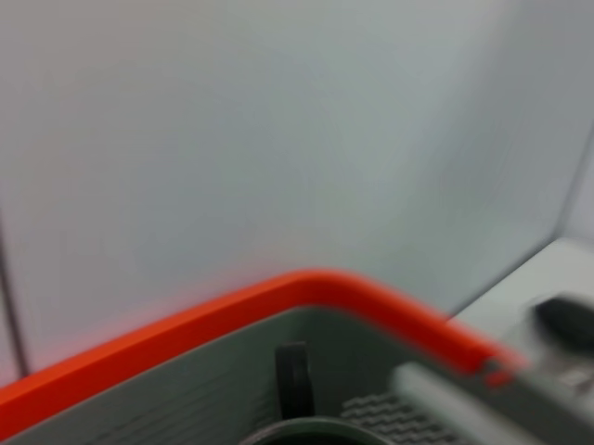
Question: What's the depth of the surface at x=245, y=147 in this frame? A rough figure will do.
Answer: 0.30 metres

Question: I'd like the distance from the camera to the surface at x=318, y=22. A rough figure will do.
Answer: 0.30 metres

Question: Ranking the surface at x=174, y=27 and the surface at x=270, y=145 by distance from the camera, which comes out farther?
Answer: the surface at x=270, y=145

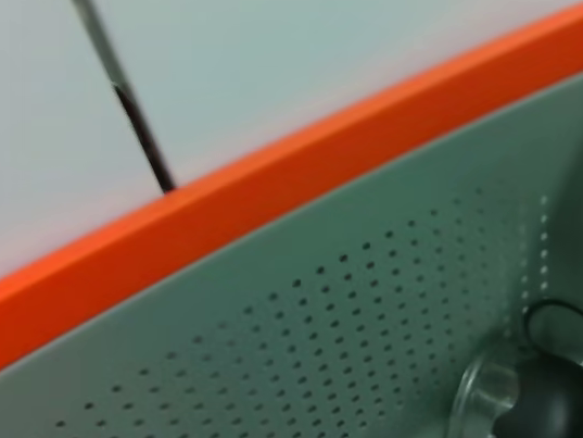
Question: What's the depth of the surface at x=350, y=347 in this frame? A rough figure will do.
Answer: 0.28 metres

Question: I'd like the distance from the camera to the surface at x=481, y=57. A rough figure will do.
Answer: 0.23 metres

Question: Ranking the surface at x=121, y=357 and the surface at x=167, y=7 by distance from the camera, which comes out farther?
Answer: the surface at x=121, y=357

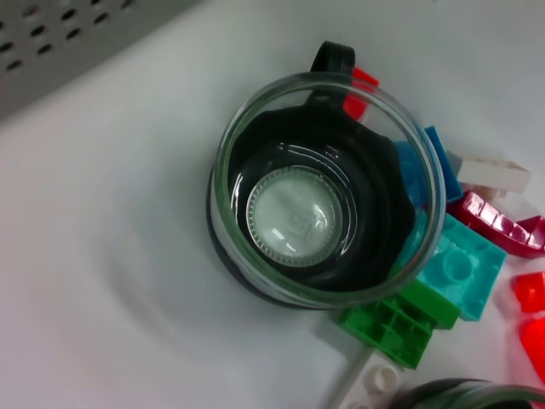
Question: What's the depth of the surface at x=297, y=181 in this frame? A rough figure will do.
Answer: 0.21 metres

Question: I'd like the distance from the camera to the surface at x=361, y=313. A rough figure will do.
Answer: 0.19 metres

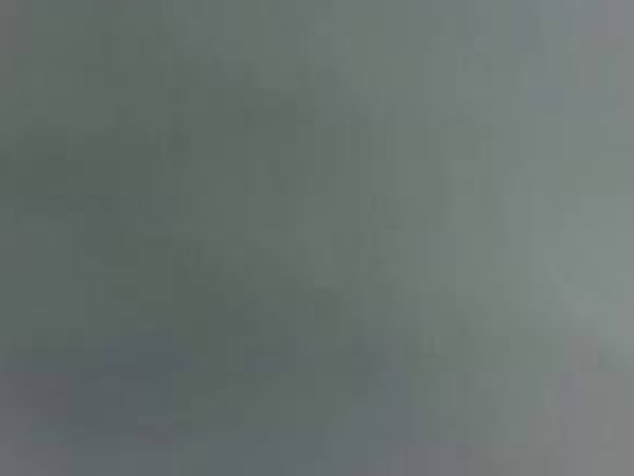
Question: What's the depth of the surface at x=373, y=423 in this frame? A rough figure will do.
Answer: 0.19 metres

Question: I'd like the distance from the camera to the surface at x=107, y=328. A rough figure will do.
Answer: 0.19 metres

